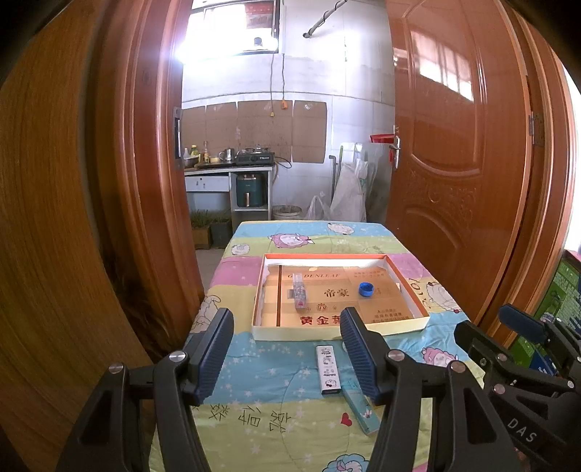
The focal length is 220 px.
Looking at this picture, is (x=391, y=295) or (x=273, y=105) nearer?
(x=391, y=295)

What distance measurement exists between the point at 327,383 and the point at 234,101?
2.387 metres

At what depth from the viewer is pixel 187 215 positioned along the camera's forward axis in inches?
13.60

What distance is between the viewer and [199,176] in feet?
5.458

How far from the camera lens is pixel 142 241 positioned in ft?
0.774

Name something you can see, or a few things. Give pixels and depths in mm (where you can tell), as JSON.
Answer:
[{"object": "white patterned box", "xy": [329, 369], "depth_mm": 271}, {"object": "clear patterned box", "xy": [299, 290]}, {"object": "blue cap", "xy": [365, 289], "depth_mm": 429}, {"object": "shallow cardboard tray", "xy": [335, 331]}, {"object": "cartoon-print cloth", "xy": [261, 418], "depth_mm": 212}, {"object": "teal box", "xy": [359, 405], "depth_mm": 217}]

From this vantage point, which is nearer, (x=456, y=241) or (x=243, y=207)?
(x=456, y=241)

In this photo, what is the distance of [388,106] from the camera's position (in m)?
1.835

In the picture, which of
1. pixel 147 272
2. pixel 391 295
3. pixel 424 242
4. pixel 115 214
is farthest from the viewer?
pixel 424 242

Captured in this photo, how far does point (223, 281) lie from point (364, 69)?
8.211 feet

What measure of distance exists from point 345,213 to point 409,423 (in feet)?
5.536

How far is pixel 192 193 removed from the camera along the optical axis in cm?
196.2

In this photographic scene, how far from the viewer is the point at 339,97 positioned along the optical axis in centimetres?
181.5

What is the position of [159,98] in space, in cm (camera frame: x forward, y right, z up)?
(20.2, -17.0, 20.4)

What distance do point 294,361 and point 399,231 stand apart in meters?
1.024

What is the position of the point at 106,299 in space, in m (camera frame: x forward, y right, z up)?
(0.166, -0.184, -0.046)

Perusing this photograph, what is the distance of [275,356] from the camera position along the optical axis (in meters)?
0.301

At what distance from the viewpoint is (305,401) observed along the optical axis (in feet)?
0.776
